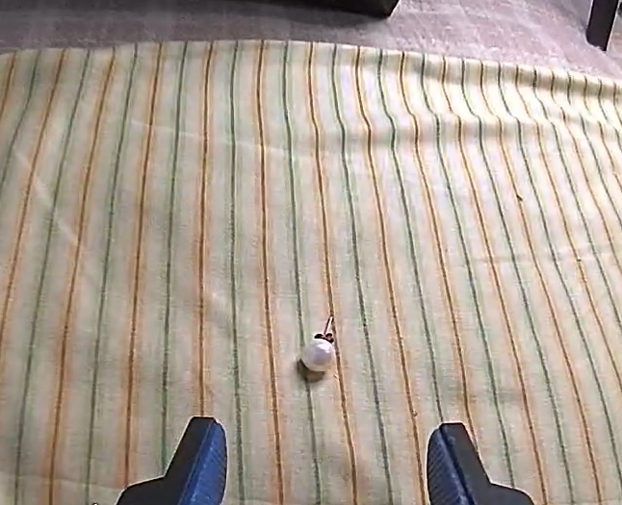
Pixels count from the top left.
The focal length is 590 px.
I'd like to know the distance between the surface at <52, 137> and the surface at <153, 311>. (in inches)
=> I'd say 2.8 inches.
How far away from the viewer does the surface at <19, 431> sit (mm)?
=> Roughly 128 millimeters.
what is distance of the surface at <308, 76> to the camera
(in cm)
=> I'd say 21.9 centimeters.
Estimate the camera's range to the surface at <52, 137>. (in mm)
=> It's 179 millimeters away.
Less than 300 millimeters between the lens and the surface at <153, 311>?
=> Yes.
